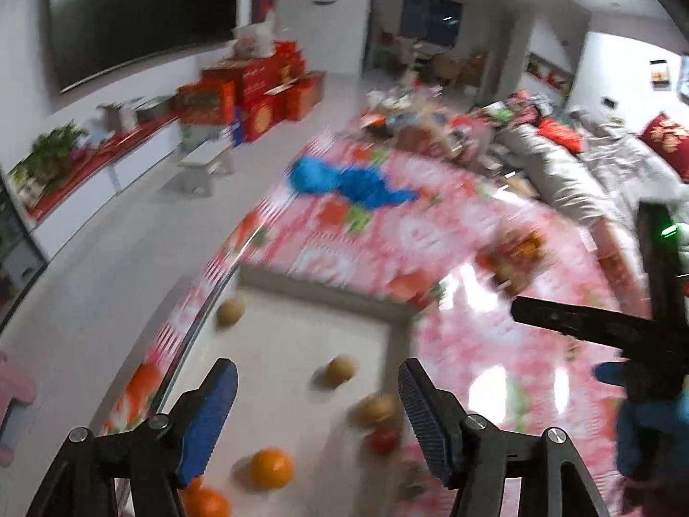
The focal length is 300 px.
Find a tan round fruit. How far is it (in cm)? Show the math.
Location: (230, 312)
Edges: (218, 323), (242, 300)
Span in the image = sqrt((242 - 218)**2 + (323 - 300)**2) = 33 px
Real span ~ 3.6 cm
Depth = focal length * real span / span in the image = 300 * 3.6 / 33 = 32.7 cm
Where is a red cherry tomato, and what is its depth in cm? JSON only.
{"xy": [382, 441], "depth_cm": 23.2}
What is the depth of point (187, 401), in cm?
8.2
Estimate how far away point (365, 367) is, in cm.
29.5
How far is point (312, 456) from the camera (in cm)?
23.4
